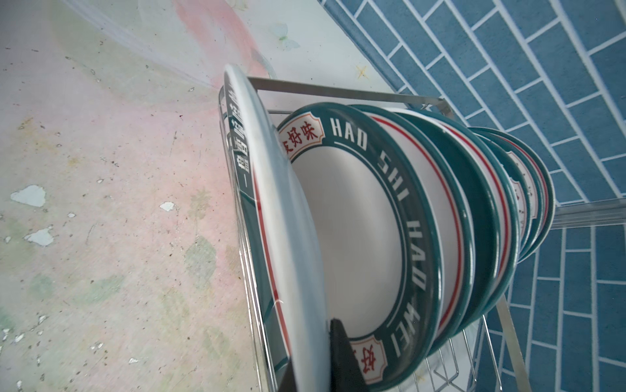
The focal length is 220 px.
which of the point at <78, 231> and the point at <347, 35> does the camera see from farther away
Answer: point at <347, 35>
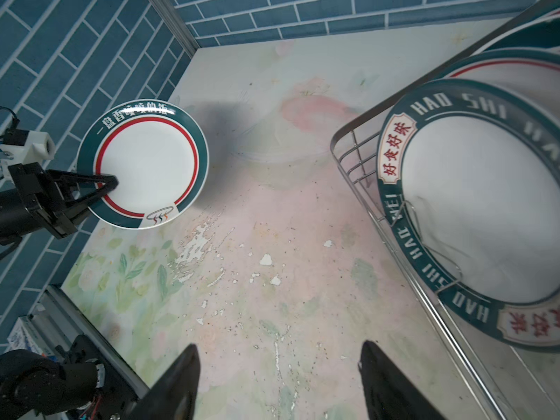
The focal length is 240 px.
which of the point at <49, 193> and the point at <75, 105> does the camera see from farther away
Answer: point at <75, 105>
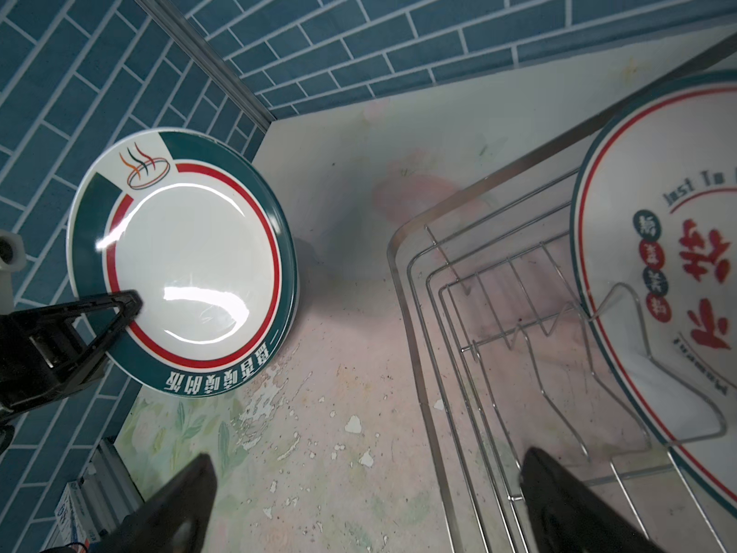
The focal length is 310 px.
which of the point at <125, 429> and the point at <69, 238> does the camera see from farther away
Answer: point at <125, 429>
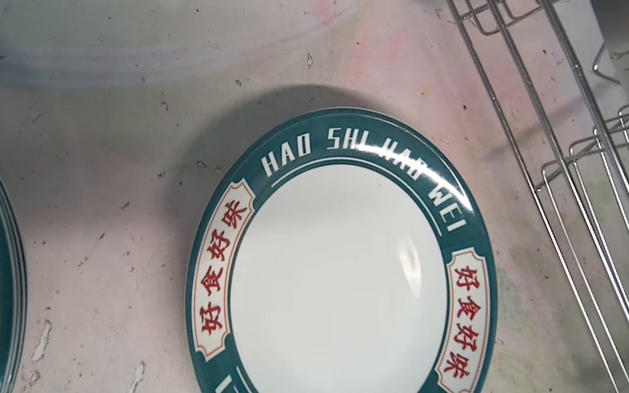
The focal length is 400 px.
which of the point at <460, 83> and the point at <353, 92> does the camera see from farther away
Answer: point at <460, 83>
